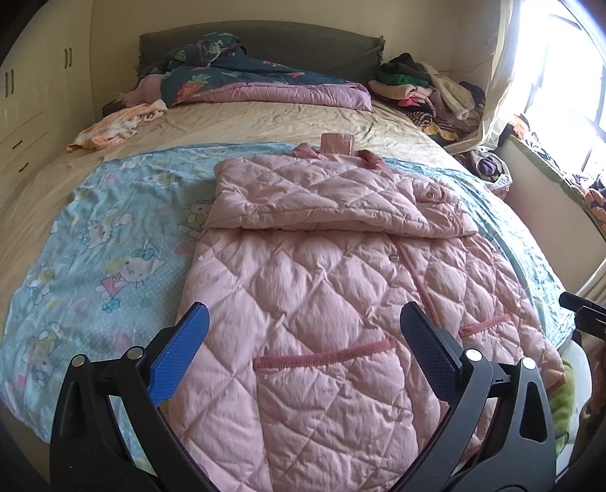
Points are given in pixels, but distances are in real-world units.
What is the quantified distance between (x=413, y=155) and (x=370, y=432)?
0.864 metres

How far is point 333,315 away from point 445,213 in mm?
290

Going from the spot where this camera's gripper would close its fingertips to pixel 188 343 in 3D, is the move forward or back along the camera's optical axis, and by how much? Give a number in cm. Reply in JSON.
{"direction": "back", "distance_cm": 4.7}

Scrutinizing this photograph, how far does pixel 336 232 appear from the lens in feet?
1.102

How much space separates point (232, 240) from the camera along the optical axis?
0.297 meters

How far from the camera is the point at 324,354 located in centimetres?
20.2

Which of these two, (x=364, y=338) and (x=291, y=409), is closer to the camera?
(x=291, y=409)

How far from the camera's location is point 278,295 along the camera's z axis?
0.244m

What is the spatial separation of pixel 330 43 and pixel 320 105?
99.7cm

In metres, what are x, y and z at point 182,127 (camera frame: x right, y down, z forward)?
(-0.456, -0.429, 0.725)

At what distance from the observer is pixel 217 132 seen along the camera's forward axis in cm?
67.3

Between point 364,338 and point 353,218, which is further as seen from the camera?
point 353,218

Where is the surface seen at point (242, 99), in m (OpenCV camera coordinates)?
(-0.316, -0.739, 1.031)

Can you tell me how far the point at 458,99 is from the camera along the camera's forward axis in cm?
131.2

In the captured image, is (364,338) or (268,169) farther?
(268,169)

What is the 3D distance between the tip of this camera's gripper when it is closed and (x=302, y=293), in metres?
0.121

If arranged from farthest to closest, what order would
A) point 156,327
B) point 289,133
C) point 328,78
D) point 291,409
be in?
point 328,78
point 289,133
point 156,327
point 291,409

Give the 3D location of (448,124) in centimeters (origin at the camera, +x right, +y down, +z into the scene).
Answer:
(119.0, -95.1, 146.1)

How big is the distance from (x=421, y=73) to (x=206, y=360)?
2143mm

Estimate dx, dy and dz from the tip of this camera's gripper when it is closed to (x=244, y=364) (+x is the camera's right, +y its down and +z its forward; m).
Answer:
(-0.052, 0.077, 0.055)

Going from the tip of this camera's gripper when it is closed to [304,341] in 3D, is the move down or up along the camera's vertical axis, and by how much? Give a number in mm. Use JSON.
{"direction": "down", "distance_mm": 62}

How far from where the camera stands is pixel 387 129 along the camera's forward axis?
0.964 metres

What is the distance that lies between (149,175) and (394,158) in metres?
0.706

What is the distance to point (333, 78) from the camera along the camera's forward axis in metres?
1.176

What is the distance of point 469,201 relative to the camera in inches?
22.20

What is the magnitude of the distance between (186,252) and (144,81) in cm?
150.6

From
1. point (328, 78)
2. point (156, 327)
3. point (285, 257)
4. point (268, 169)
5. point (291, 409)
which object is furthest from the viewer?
point (328, 78)
